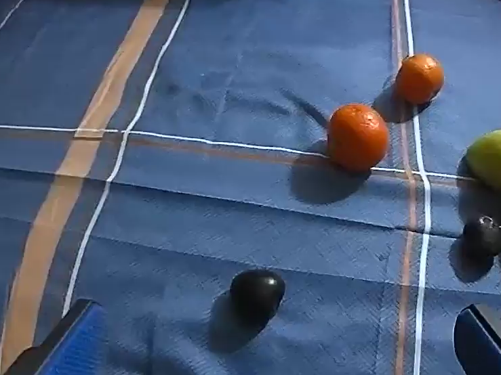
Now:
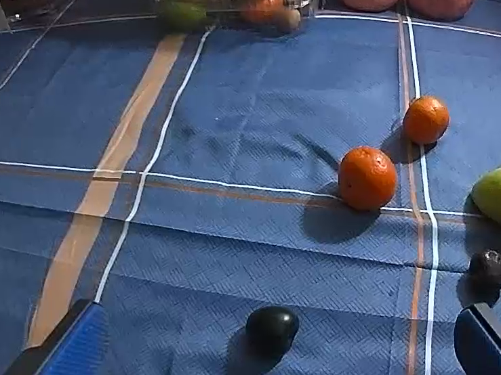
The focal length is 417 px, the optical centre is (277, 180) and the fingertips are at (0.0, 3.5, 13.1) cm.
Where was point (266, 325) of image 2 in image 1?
[251, 289]
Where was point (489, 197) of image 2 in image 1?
[484, 161]
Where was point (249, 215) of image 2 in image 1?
[235, 174]
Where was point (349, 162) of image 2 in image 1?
[339, 120]
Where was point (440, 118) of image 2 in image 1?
[434, 76]
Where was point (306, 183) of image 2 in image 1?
[294, 141]
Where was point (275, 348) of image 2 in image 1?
[260, 314]
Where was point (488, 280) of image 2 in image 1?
[482, 247]
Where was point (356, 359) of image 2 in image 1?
[344, 326]
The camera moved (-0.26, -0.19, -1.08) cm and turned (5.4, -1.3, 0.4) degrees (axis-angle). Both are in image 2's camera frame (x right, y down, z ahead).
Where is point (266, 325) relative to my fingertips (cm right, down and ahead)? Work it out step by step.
Match in image 1: (251, 289)
Lens distortion: small
Without the rotation = (251, 289) rotated by (-5.4, 1.3, -0.4) degrees = (261, 332)
Shift in y = 332 - 325 = 7 px, too small to triangulate
Estimated depth ≈ 21.1 cm
Right of the camera ≈ -0.6 cm
Down from the camera ≈ 7.7 cm
From the fingertips = (right, down, depth) - fingertips = (-0.6, 7.7, 21.1) - (0.0, 3.5, 13.1) = (-0.6, 4.2, 8.0) cm
Between the fingers? no
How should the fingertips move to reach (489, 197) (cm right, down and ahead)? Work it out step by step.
Match in image 1: (484, 161)
Lens distortion: too large to triangulate
Estimated depth ≈ 24.6 cm
Right of the camera ≈ 13.7 cm
Down from the camera ≈ 1.1 cm
From the fingertips = (right, down, depth) - fingertips = (13.7, 1.1, 24.6) - (0.0, 3.5, 13.1) = (13.7, -2.4, 11.5) cm
Between the fingers? no
